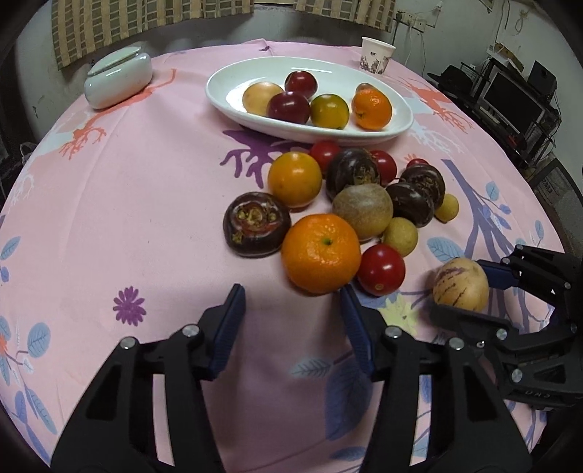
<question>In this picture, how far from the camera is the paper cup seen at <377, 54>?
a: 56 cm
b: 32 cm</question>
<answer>b</answer>
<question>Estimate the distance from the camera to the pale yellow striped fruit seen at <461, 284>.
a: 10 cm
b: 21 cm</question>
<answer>a</answer>
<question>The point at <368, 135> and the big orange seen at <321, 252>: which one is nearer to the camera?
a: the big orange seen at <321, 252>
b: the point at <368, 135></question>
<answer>a</answer>
